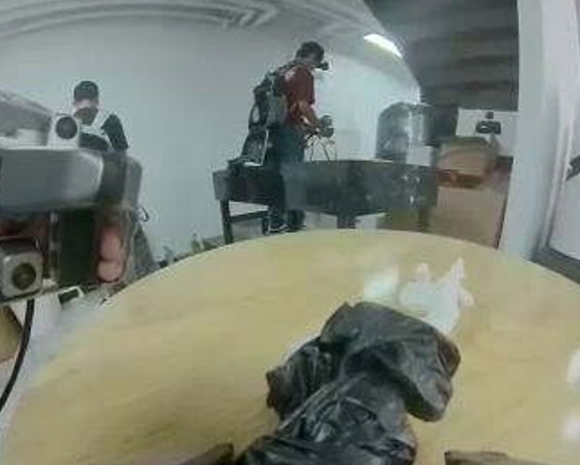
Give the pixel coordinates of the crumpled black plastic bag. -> 362,386
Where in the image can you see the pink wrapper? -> I don't see any pink wrapper in this image.
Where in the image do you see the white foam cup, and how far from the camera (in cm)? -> I don't see any white foam cup in this image.
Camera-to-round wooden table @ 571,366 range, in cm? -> 11.6 cm
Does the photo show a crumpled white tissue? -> Yes
